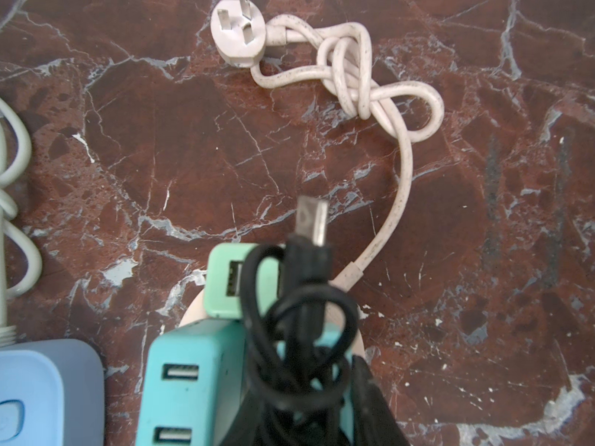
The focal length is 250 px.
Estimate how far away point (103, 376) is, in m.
0.15
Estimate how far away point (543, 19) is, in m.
0.21
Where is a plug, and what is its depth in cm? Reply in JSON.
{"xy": [236, 19], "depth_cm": 16.5}
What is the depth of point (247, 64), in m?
0.18
